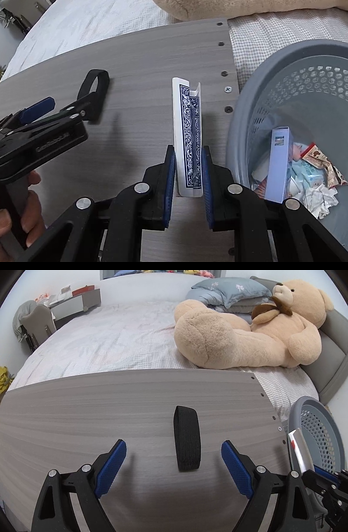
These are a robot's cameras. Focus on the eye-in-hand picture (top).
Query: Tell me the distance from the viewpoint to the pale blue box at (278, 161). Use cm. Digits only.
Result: 26.3
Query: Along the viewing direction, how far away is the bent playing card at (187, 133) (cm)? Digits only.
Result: 12.5
